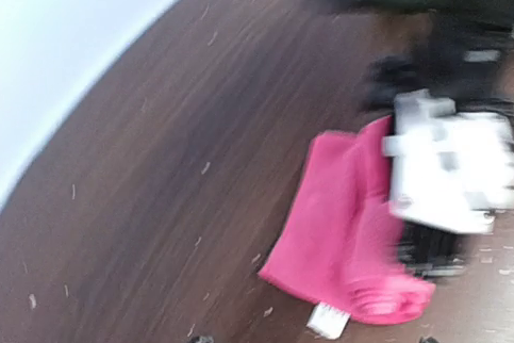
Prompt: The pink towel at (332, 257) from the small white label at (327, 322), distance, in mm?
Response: About 52 mm apart.

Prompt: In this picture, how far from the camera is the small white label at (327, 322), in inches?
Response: That's 10.3 in.

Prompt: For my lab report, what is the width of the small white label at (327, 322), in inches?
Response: The small white label at (327, 322): about 1.1 in.

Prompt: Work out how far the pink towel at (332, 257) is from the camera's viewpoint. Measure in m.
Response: About 0.278 m.

